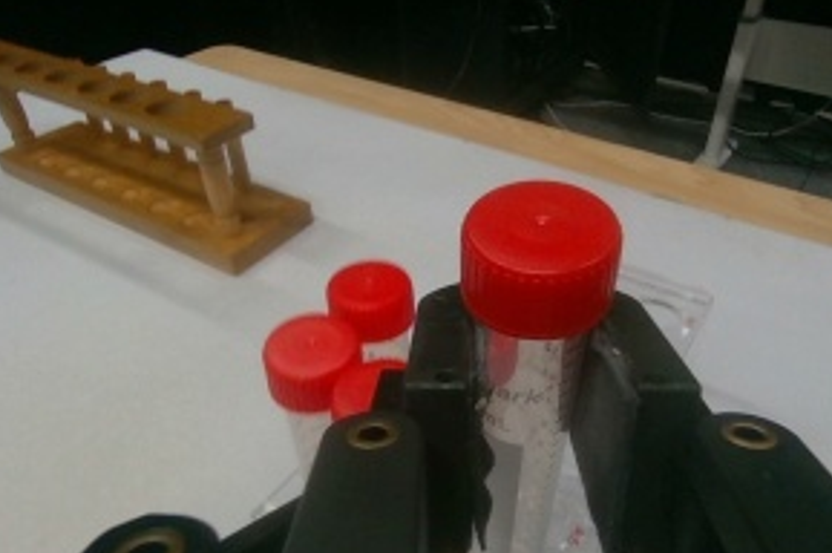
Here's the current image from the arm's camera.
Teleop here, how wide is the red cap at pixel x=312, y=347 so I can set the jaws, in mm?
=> 18
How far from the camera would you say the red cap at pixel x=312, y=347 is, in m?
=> 0.134
